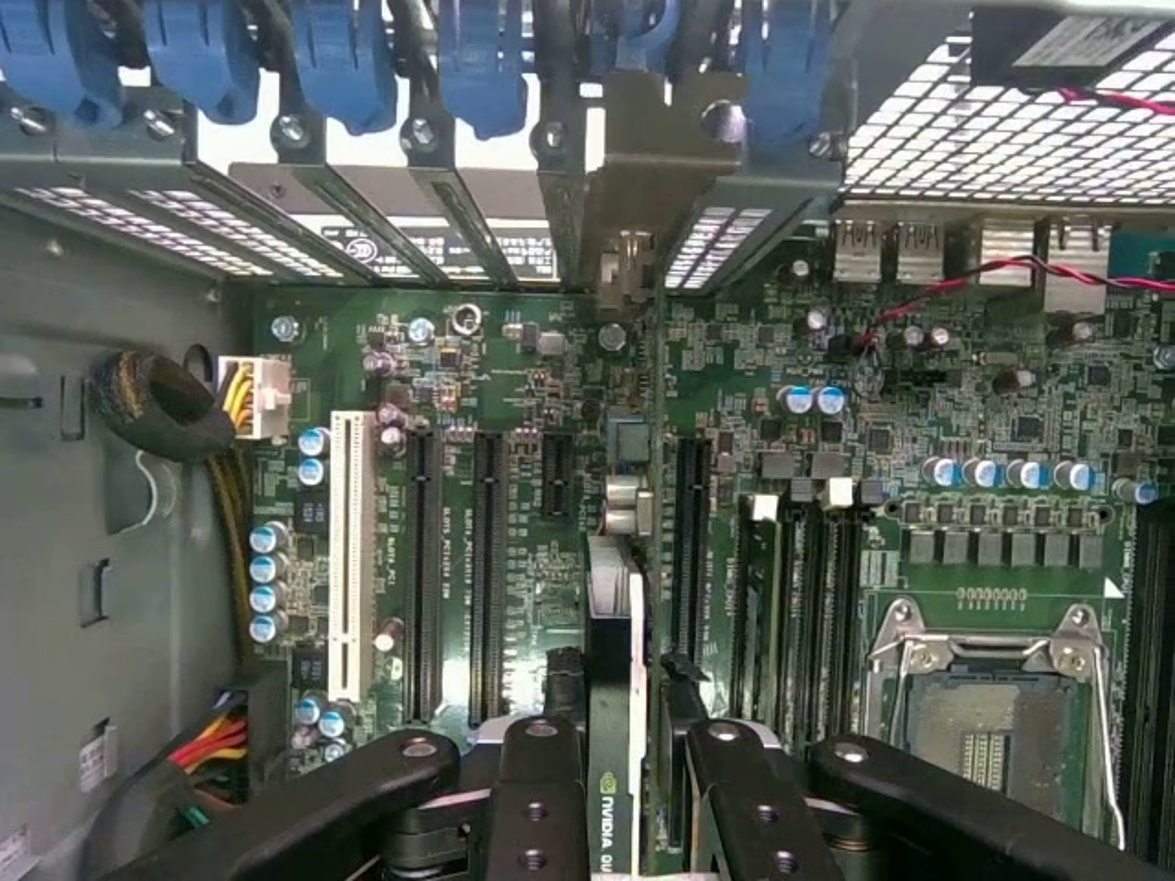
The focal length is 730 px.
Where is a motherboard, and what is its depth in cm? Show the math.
Pixel: (874, 536)
Opposite edges: (257, 556), (1135, 556)
Size in pixels = 1135 - 257 = 878 px
Actual size ≈ 27.0 cm
Depth = focal length × actual size / size in pixels = 730 × 27.0 / 878 = 22.4 cm
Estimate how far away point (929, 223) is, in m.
0.20
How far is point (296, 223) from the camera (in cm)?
15.1
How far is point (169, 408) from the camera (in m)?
0.17
